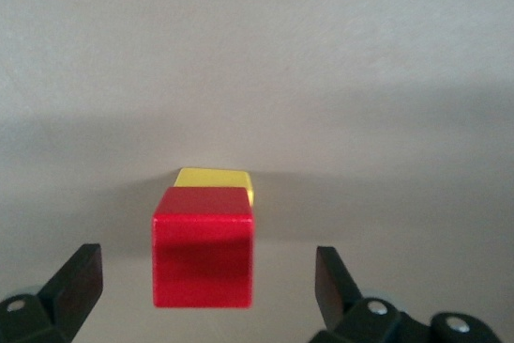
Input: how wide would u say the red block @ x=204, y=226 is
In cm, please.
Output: It measures about 5.0 centimeters.
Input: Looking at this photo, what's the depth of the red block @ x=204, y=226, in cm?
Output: About 18.1 centimeters.
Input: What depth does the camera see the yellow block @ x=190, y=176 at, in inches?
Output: Estimated at 10.2 inches.
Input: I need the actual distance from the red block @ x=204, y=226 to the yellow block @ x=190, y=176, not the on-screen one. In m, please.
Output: Best guess: 0.081 meters.
